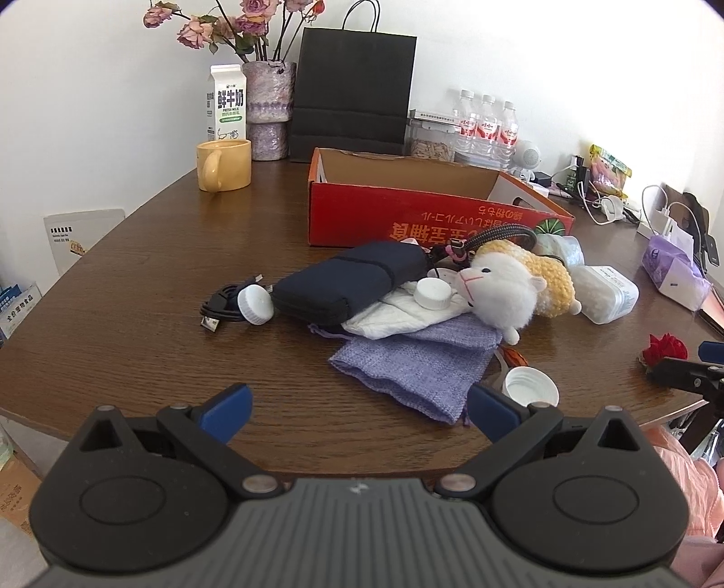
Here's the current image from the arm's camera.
Input: The purple woven pouch at (416, 362) and point (412, 41): which one is nearer to the camera?
Output: the purple woven pouch at (416, 362)
Input: how far between the white folded cloth at (398, 317) and the purple woven pouch at (416, 362)
Output: 3.7 cm
Input: distance camera point (323, 172)
Output: 48.0 cm
Input: Okay, point (439, 272) versus the white folded cloth at (398, 317): which one's closer to the camera?
Output: the white folded cloth at (398, 317)
Input: Report the depth value at the dark navy case at (353, 281).
Output: 23.8 cm
